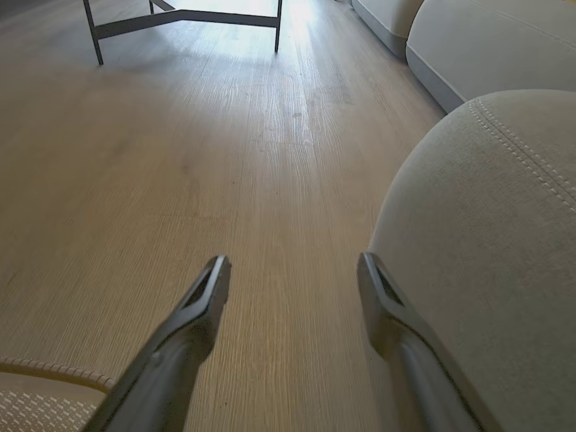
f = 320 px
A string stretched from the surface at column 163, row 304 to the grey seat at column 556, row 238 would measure 0.458 m.
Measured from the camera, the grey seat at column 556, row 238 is 0.173 m away.
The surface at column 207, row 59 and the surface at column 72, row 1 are 1.179 m apart.
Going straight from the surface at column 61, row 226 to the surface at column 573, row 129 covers 0.694 m.
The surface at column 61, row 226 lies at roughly 0.565 m from the camera.
